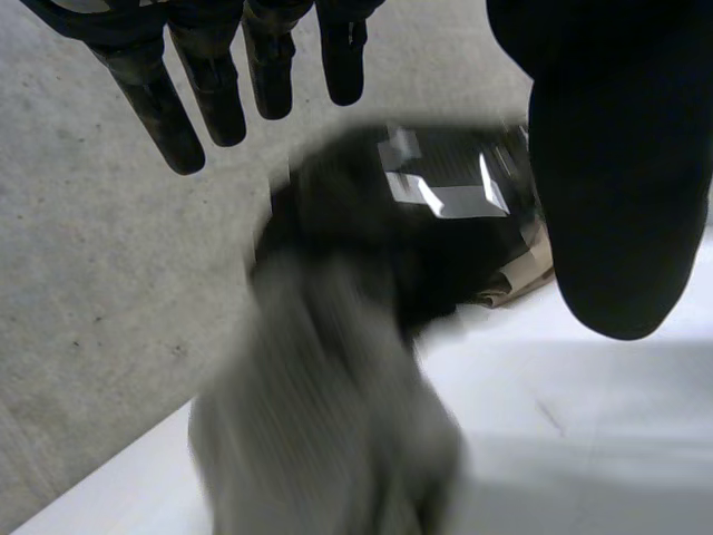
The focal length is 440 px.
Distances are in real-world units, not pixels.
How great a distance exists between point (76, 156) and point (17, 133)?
0.064 meters

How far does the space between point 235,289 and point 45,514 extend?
37.6 cm

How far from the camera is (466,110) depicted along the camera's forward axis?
4.919 ft

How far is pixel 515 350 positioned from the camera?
46.0 centimetres

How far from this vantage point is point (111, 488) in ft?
1.605

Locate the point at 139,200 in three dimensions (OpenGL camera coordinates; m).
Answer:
(-0.313, 0.102, -0.626)

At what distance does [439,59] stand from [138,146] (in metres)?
1.070

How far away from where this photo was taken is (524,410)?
1.209ft

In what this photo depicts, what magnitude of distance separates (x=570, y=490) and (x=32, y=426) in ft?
1.854

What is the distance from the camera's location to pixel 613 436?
310mm

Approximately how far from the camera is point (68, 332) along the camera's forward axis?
1.779ft

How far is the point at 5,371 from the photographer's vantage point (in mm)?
491

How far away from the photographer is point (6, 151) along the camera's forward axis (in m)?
0.513

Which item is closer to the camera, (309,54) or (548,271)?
(548,271)

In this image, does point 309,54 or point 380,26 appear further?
point 380,26

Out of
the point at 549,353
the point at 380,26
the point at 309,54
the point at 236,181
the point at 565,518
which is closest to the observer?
the point at 565,518

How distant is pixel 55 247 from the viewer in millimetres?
540

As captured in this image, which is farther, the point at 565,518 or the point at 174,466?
the point at 174,466

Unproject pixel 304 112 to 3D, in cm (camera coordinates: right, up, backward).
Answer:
(-10.9, 32.9, -90.1)

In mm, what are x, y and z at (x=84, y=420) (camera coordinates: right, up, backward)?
(-344, -188, -545)

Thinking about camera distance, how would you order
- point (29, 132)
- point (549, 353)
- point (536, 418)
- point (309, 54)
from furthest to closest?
point (309, 54), point (29, 132), point (549, 353), point (536, 418)

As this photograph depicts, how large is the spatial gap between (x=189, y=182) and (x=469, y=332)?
48.2 centimetres

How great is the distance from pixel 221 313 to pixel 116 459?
0.247 meters
